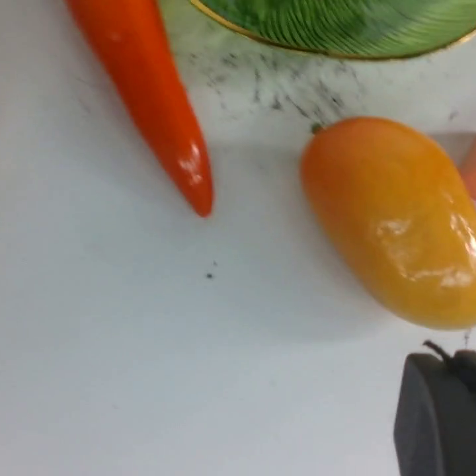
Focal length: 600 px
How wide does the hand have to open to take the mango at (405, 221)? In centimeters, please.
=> My estimate is 5.9 cm.
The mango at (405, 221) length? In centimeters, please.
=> That's around 10.4 cm.
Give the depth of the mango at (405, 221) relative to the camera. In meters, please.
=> It's roughly 0.247 m from the lens.
